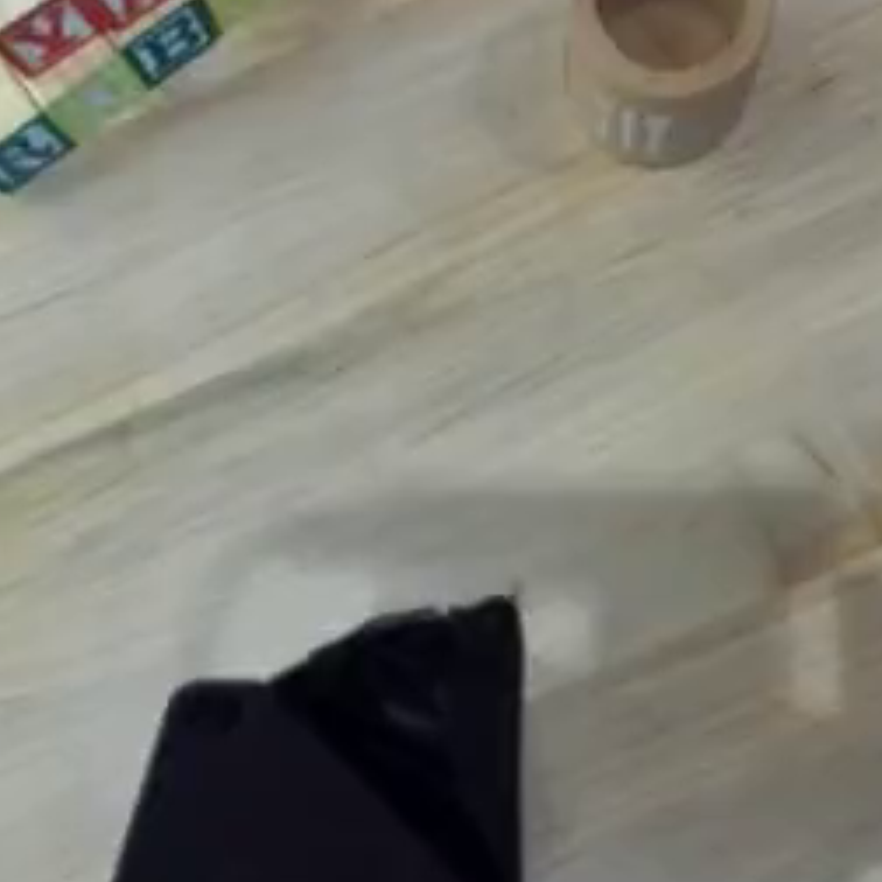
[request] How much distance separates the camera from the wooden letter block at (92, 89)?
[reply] Around 40.6 centimetres.
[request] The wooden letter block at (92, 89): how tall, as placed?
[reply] I'd say 3.0 centimetres.
